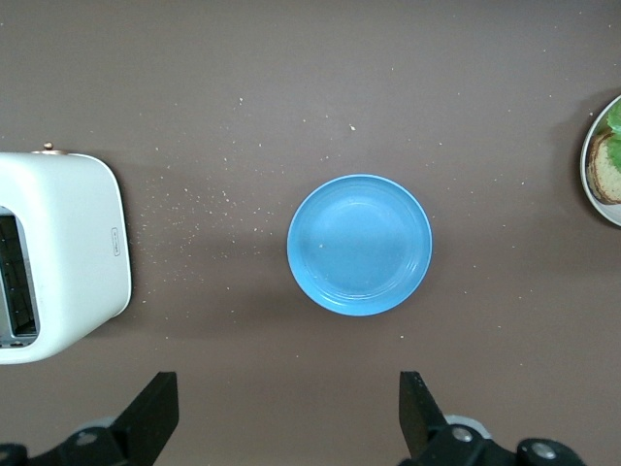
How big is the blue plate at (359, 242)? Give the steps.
True size ≈ 19.7 cm
Edges: (287, 245), (431, 245)
Apparent size = 431 - 287 = 144 px
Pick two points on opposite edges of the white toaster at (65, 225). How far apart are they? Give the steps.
True size ≈ 22.5 cm
Edges: (65, 153), (65, 348)
Apparent size = 348 - 153 = 195 px
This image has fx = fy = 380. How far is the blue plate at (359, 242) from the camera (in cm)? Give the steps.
Depth = focal length × true size / apparent size = 380 × 19.7 / 144 = 52.0 cm
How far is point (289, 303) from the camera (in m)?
0.555
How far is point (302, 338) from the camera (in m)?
0.565
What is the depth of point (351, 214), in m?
0.523
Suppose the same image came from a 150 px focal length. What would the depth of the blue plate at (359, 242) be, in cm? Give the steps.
Depth = focal length × true size / apparent size = 150 × 19.7 / 144 = 20.5 cm
